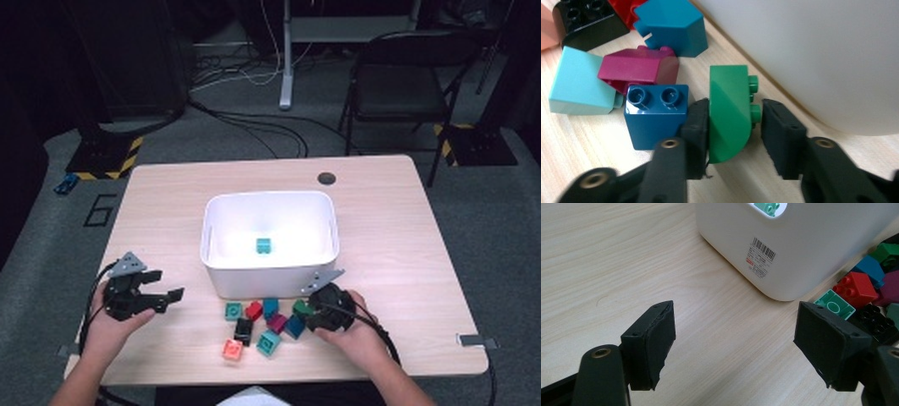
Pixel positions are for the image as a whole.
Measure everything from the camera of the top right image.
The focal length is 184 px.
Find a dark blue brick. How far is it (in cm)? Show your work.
Position in the image: (655, 116)
Edge pixels: (625, 117), (685, 117)
Size in pixels = 685 − 625 = 60 px
Physical size ≈ 2.5 cm
Distance = focal length × physical size ÷ size in pixels = 184 × 2.5 ÷ 60 = 7.7 cm
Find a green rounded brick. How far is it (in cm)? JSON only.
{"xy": [729, 114], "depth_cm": 7.6}
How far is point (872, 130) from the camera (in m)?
0.086
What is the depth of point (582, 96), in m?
0.100
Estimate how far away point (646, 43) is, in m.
0.121
